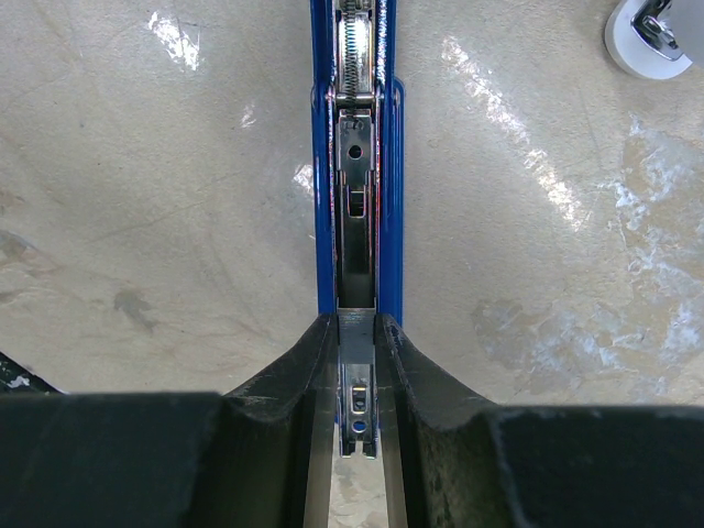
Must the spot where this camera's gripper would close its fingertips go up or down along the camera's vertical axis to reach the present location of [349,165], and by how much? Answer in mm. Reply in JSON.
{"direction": "up", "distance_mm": 50}

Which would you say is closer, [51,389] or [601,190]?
[601,190]

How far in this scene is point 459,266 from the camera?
176mm

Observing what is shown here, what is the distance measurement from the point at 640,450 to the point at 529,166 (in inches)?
5.63

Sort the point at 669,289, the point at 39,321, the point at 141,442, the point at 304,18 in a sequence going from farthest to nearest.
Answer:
the point at 39,321 → the point at 669,289 → the point at 304,18 → the point at 141,442

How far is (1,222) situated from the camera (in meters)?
0.18

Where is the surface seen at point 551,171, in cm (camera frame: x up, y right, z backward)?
(3.7, 7.0, -15.9)

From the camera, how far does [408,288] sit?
0.18 meters

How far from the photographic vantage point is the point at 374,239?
14.4 cm

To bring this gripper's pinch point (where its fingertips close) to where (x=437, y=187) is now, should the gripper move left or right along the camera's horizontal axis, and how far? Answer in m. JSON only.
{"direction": "right", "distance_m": 0.030}

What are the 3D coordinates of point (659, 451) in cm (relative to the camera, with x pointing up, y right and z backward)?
(-1.3, 2.2, -3.1)

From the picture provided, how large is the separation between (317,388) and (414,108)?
109 millimetres

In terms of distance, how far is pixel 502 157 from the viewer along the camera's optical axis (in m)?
0.16

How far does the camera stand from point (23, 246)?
183 mm

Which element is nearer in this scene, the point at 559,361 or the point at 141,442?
the point at 141,442

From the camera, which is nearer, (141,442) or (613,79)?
(141,442)

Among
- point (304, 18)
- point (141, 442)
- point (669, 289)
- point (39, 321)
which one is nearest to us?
point (141, 442)

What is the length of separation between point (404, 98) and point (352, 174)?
0.123 feet

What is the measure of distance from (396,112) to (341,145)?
2.4 centimetres

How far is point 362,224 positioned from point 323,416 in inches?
2.95

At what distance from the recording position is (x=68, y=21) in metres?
0.15

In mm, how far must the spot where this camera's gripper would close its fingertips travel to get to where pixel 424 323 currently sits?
48

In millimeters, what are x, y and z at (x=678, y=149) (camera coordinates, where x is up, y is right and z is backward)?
(43, 113, -153)

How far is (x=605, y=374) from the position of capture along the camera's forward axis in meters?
0.19

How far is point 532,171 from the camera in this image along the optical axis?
159 millimetres

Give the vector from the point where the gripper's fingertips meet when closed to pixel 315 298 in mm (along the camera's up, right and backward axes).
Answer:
(6, -18, -36)

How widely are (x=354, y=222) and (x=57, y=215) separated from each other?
128 millimetres
